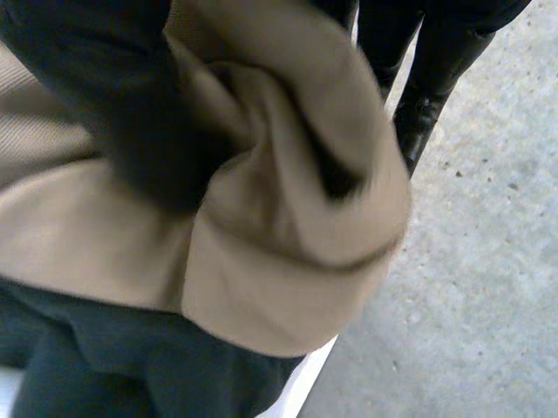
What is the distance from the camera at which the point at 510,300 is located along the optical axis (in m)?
0.505

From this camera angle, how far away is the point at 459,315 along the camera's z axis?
534 millimetres

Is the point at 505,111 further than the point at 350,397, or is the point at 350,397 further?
the point at 350,397

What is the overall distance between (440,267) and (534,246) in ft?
0.420

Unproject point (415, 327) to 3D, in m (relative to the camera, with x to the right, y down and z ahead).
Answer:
(0.229, 0.200, 0.561)

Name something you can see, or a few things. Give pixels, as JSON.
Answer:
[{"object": "beige garment", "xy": [279, 252]}, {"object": "dark garment", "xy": [131, 367]}]

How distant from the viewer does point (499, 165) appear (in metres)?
0.498

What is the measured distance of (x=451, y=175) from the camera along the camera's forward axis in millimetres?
523

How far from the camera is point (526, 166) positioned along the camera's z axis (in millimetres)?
485

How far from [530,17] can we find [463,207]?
0.276 metres

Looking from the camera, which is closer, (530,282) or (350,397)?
(530,282)

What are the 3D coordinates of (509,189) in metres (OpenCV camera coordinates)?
(0.340, -0.024, 0.495)

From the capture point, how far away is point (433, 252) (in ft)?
1.777

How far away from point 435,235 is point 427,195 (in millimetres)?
64

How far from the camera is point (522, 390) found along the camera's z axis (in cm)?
50.9

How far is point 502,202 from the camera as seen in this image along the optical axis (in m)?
0.500

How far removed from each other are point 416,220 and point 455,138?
138 mm
